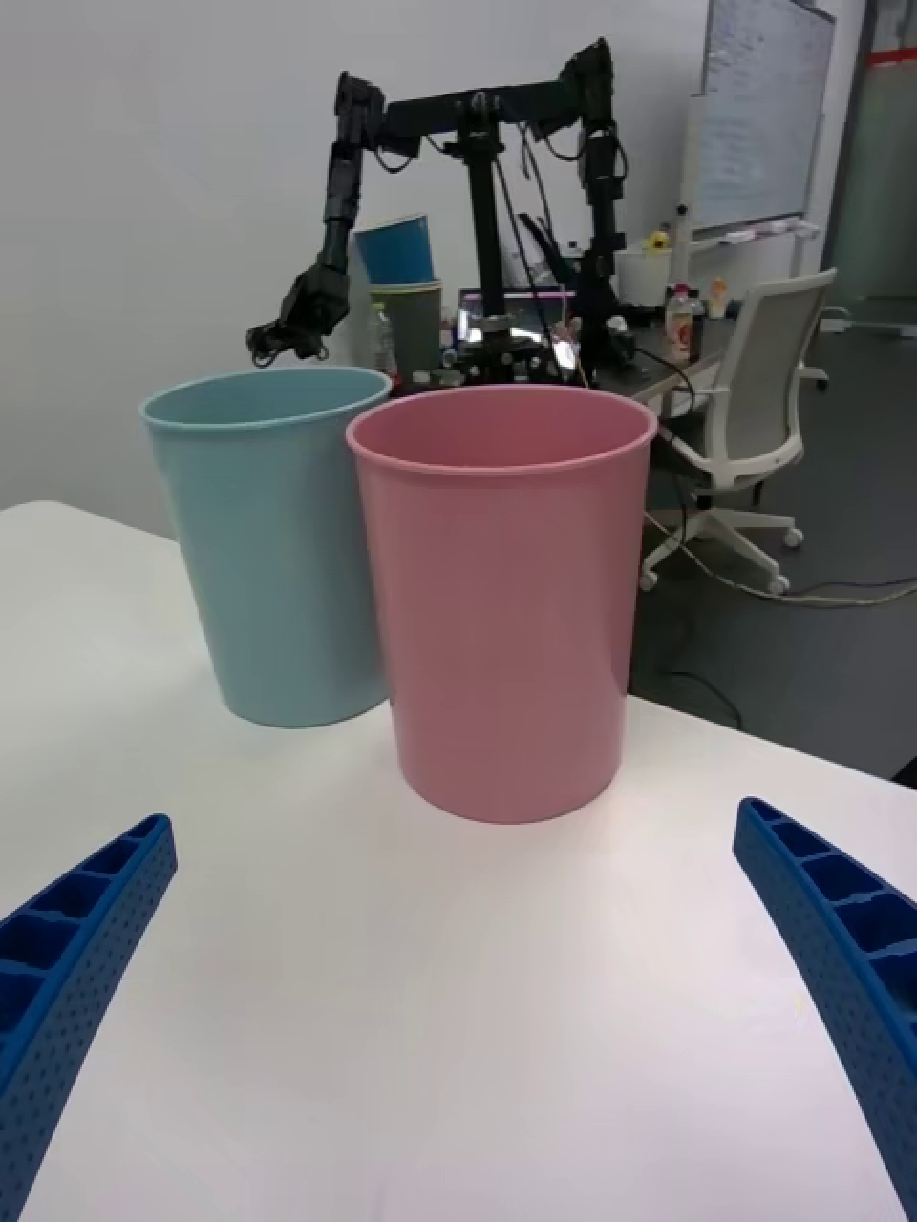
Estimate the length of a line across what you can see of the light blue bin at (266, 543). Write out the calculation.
Real span ≈ 26.4 cm
Opposite edges: (266, 369), (266, 724)
Span in the image = 724 - 369 = 355 px
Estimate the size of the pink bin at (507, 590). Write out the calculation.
Real span ≈ 26.4 cm
Opposite edges: (494, 386), (564, 814)
Span in the image = sqrt((564 - 494)^2 + (814 - 386)^2) = 434 px
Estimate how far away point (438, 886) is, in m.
0.408
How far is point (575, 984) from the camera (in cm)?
35.4
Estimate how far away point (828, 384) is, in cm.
476.1
